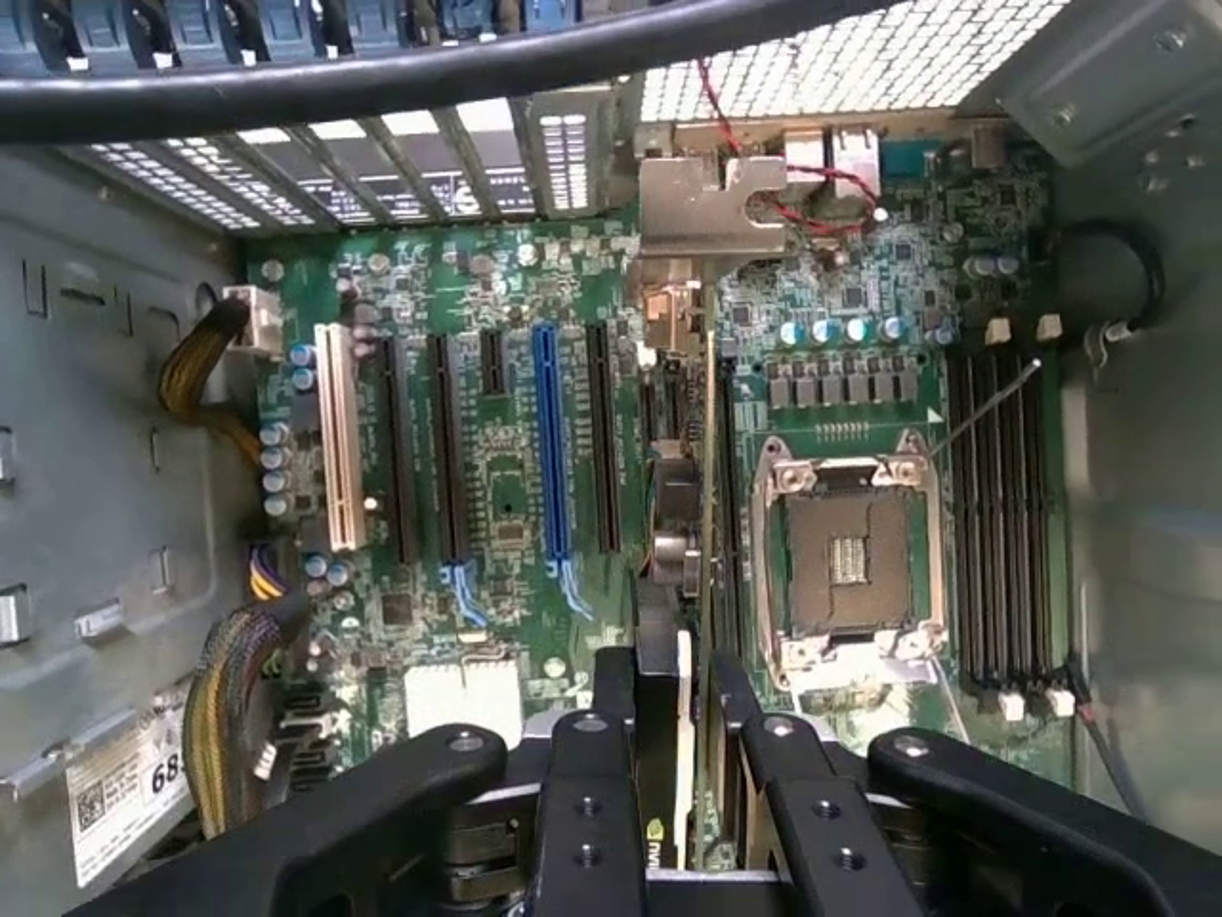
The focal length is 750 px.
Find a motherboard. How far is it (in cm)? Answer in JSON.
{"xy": [482, 440], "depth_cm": 29.8}
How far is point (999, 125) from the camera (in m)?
0.27
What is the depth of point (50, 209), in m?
0.20
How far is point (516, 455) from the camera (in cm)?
29.9
